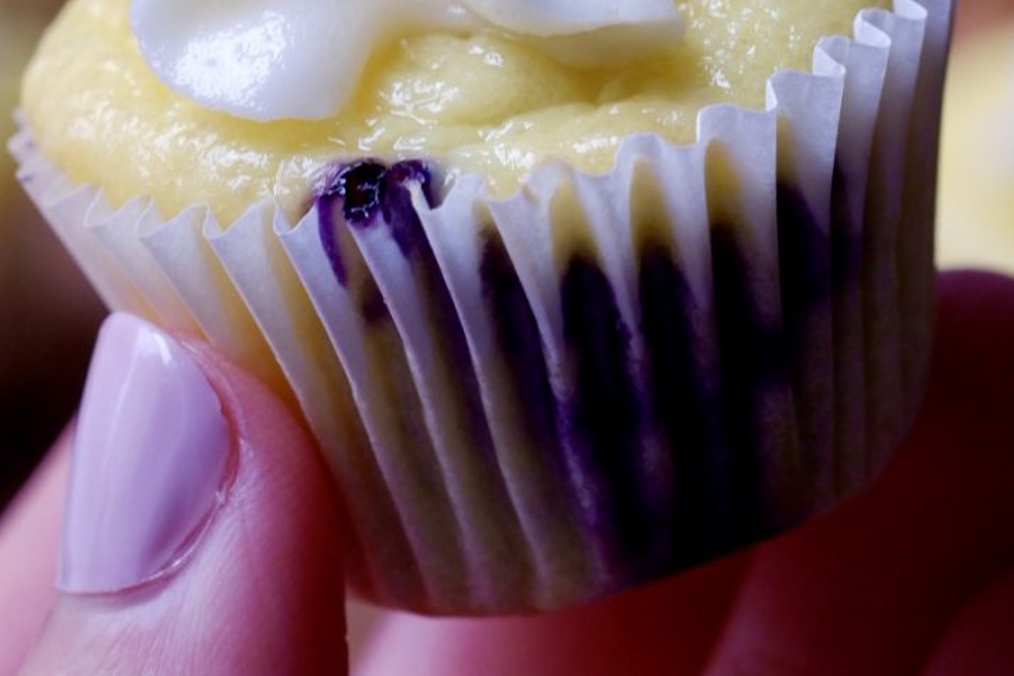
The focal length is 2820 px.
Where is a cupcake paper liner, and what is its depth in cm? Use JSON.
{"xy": [586, 321], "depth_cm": 12.9}
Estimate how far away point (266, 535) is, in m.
0.12
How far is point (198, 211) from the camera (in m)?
0.13
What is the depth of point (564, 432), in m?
0.13
